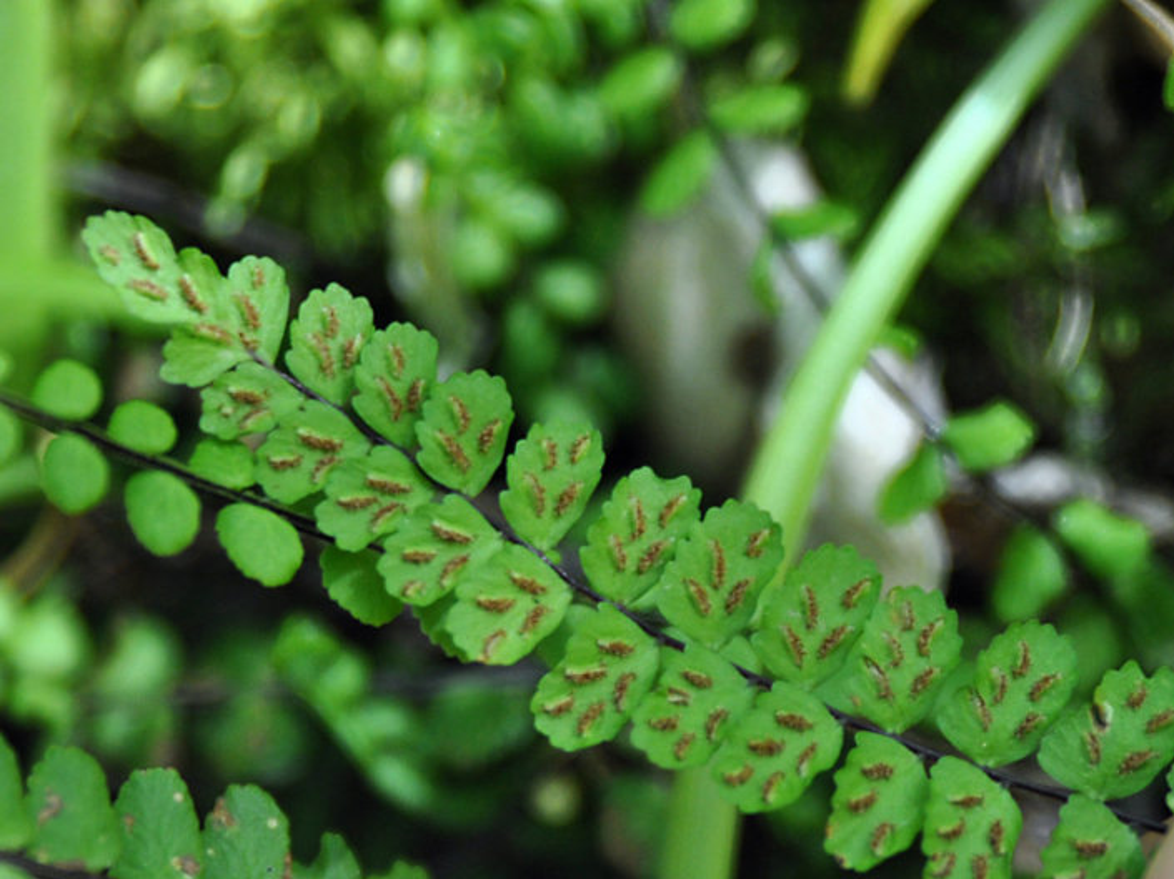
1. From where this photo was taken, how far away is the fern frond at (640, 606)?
110 millimetres.
